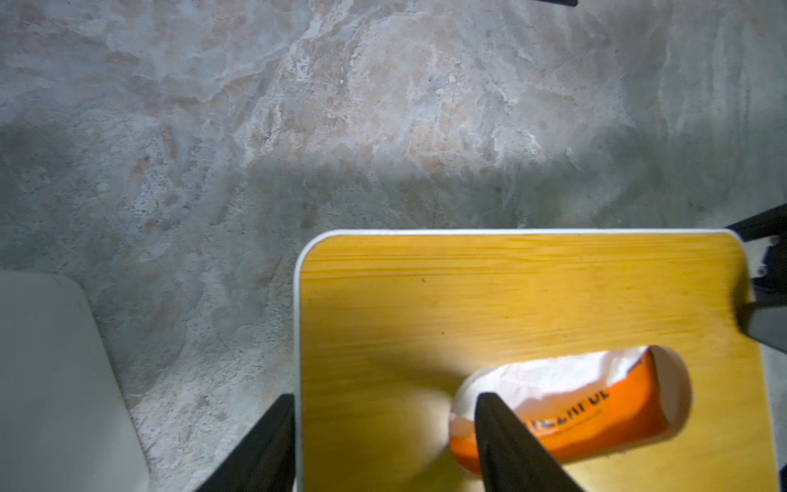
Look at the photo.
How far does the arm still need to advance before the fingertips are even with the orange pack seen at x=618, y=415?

about 1.1 centimeters

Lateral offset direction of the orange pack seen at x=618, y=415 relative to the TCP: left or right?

right

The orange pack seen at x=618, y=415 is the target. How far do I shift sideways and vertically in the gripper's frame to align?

right by 9.5 centimeters, then down by 2.1 centimeters

